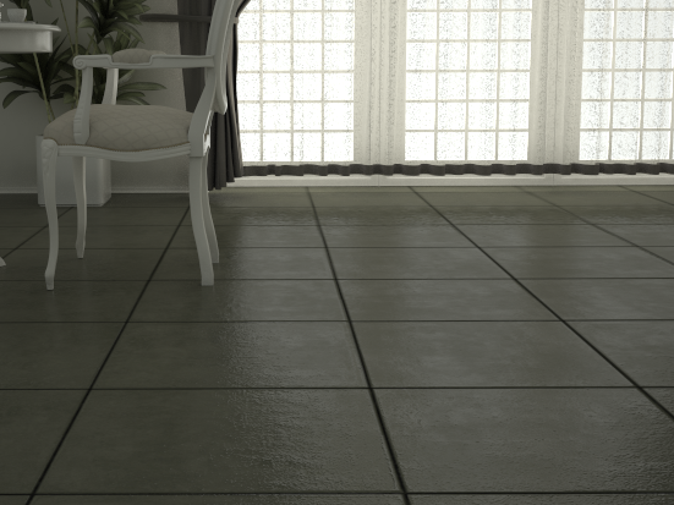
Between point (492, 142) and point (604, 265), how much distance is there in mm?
2148

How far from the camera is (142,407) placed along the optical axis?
2226 millimetres

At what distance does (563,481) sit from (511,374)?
2.08 ft

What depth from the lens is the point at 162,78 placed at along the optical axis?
582cm

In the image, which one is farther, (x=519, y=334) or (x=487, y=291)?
(x=487, y=291)

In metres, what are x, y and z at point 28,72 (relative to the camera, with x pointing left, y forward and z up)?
(1.56, 5.37, 0.91)

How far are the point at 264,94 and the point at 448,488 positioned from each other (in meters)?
4.19

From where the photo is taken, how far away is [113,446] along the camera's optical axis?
6.55 feet

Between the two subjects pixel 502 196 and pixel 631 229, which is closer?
pixel 631 229

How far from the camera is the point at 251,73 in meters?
5.77

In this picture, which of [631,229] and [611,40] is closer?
[631,229]

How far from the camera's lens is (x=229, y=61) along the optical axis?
5.51 metres

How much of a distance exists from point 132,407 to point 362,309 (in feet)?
3.43

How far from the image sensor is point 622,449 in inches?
80.3

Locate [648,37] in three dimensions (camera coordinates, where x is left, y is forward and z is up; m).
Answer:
(-1.68, 5.93, 1.17)

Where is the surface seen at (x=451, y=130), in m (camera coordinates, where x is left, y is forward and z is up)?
(-0.63, 5.93, 0.67)

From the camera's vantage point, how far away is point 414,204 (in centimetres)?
545

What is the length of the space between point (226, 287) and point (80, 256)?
766 millimetres

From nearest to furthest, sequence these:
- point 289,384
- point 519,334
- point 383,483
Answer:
1. point 383,483
2. point 289,384
3. point 519,334

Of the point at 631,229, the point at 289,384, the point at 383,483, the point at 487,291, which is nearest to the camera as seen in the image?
the point at 383,483

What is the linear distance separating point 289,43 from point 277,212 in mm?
1124

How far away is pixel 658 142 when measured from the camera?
19.5 feet

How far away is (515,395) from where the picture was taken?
7.71 ft
